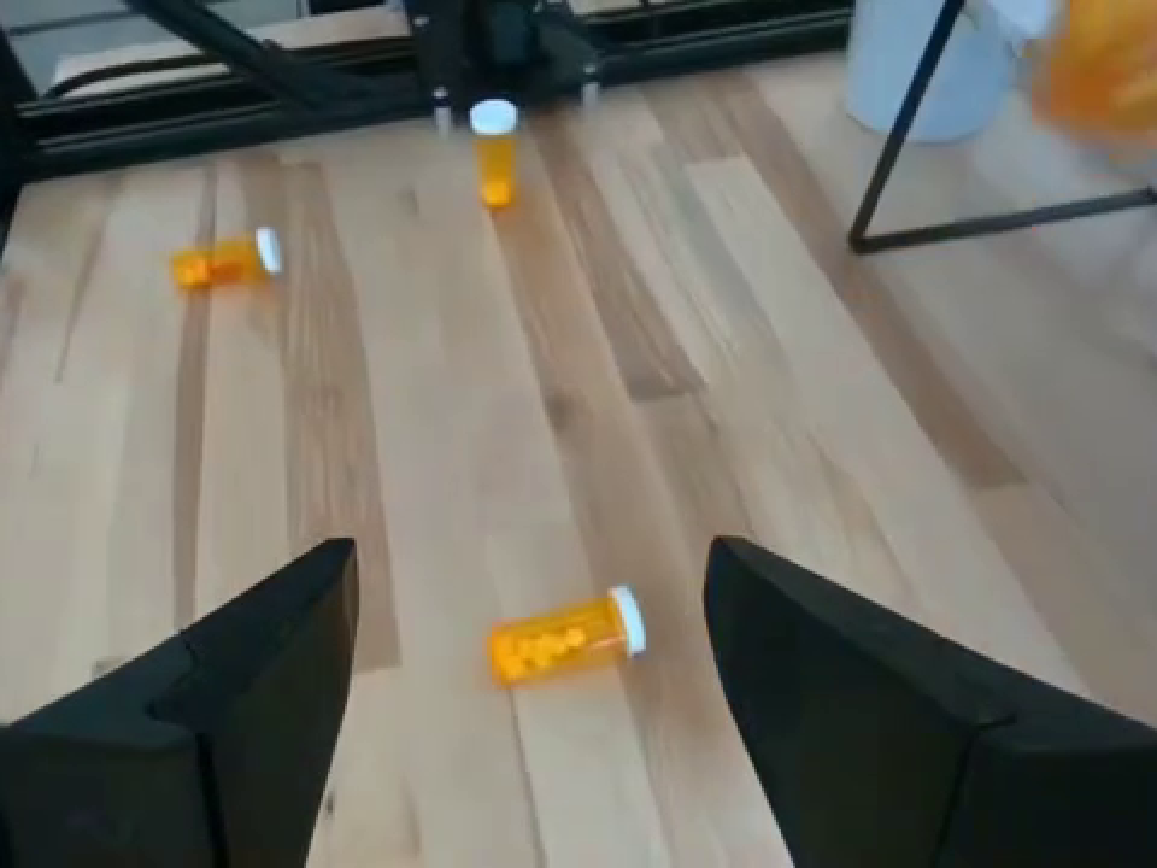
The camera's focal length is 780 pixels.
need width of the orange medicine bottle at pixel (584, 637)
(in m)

0.024

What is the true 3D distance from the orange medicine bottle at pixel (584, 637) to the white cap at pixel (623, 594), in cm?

2.3

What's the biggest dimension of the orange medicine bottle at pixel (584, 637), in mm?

62

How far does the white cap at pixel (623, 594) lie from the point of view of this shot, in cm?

31.8

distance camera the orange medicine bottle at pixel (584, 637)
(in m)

0.316

